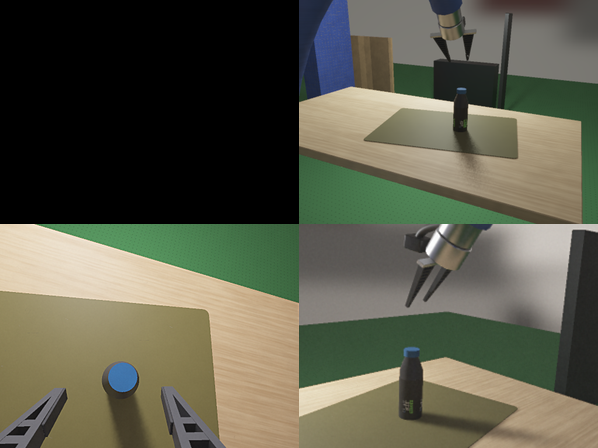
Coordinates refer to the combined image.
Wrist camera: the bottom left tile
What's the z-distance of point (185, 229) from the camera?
141.9 cm
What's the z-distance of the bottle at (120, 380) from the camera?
17.7 cm
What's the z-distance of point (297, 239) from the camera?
163.5 cm
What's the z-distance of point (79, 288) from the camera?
34.9 cm
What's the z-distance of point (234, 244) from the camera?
147.2 cm
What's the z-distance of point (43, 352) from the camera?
29.6 cm
